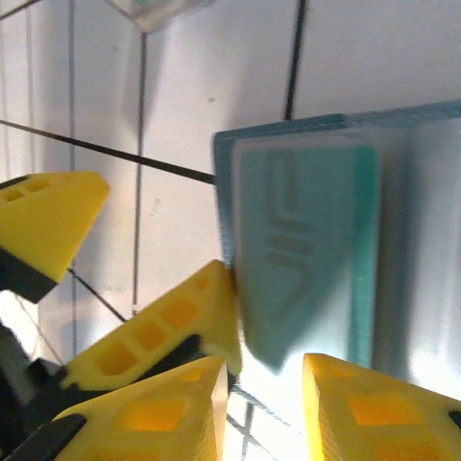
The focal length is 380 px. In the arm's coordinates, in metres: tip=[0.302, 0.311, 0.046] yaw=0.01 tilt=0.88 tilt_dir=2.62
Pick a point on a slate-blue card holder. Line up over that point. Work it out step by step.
Slate-blue card holder: pixel (457, 240)
Where the gripper would land: (323, 348)
Gap right in the image ≈ 0.033 m
Gap up in the image ≈ 0.033 m
Image right, in the arm's axes = (cos(yaw), sin(yaw)) = (cos(0.01), sin(0.01)) = (1.000, 0.010)
Image up, in the arm's axes = (-sin(yaw), cos(yaw)) = (-0.010, 1.000)
Move = gap right · image right + gap up · image up = 0.033 · (1.000, 0.010) + 0.033 · (-0.010, 1.000) = (0.033, 0.033) m
Target = tip + move = (0.302, 0.311) + (0.033, 0.033) = (0.335, 0.344) m
Distance to move = √(0.033² + 0.033²) = 0.047 m
Lined up before the move (within 0.02 m)? 0.047 ≥ 0.02, so no
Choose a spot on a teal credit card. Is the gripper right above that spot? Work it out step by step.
Teal credit card: pixel (303, 240)
Where the gripper would land: (323, 348)
Gap right in the image ≈ -0.004 m
Gap up in the image ≈ 0.032 m
Image right, in the arm's axes = (cos(yaw), sin(yaw)) = (cos(0.01), sin(0.01)) = (1.000, 0.010)
Image up, in the arm's axes = (-sin(yaw), cos(yaw)) = (-0.010, 1.000)
Move = gap right · image right + gap up · image up = -0.004 · (1.000, 0.010) + 0.032 · (-0.010, 1.000) = (-0.004, 0.032) m
Target = tip + move = (0.302, 0.311) + (-0.004, 0.032) = (0.298, 0.343) m
Distance to move = √((-0.004)² + 0.032²) = 0.032 m
Lined up (within 0.02 m)? 0.032 ≥ 0.02, so no
